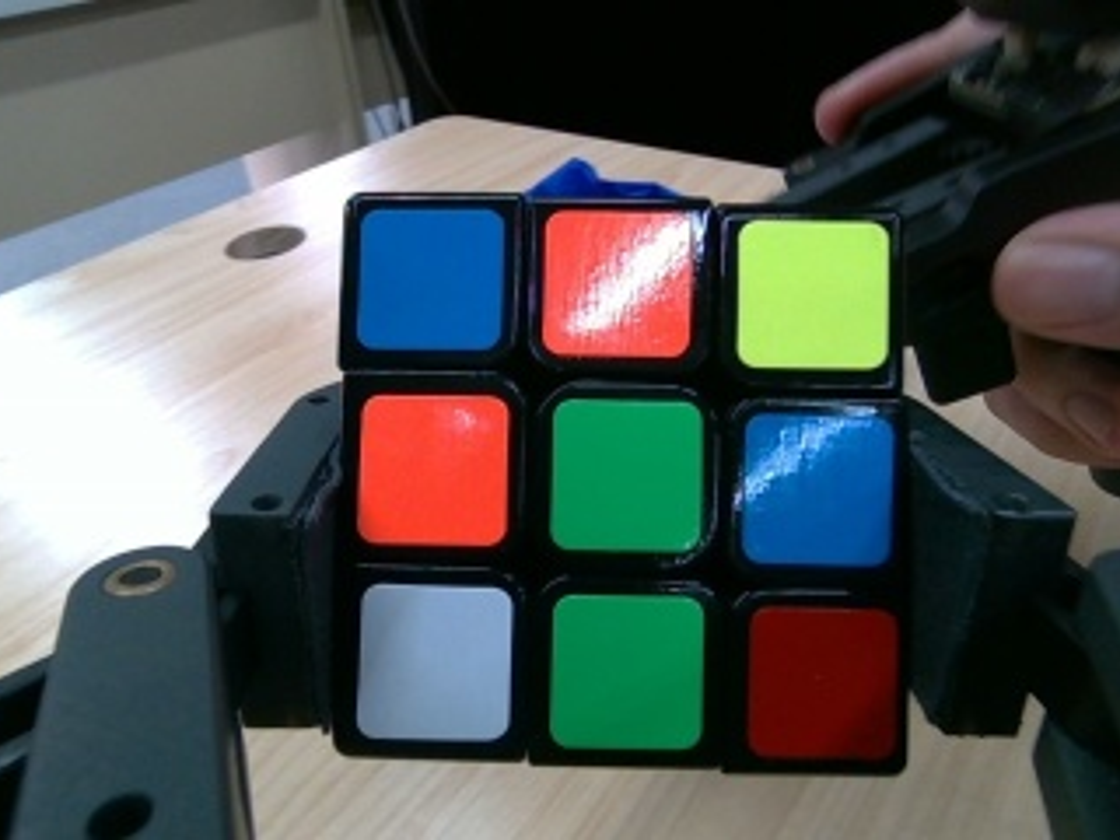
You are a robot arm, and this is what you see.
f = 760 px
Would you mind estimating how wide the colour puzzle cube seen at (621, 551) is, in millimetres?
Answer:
I'd estimate 60 millimetres.
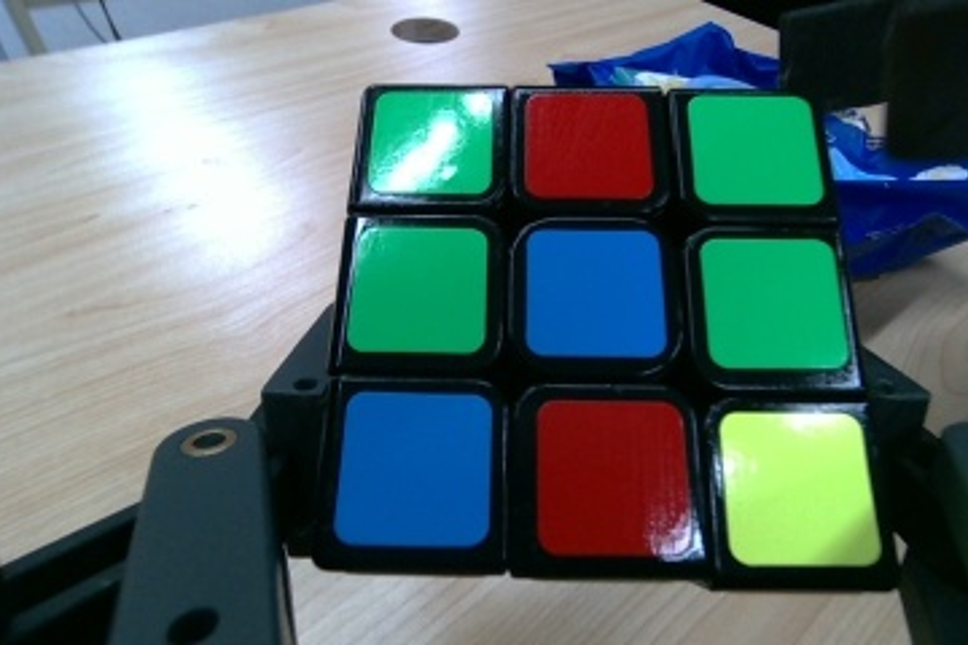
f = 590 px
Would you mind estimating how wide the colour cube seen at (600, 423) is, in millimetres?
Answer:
I'd estimate 67 millimetres.
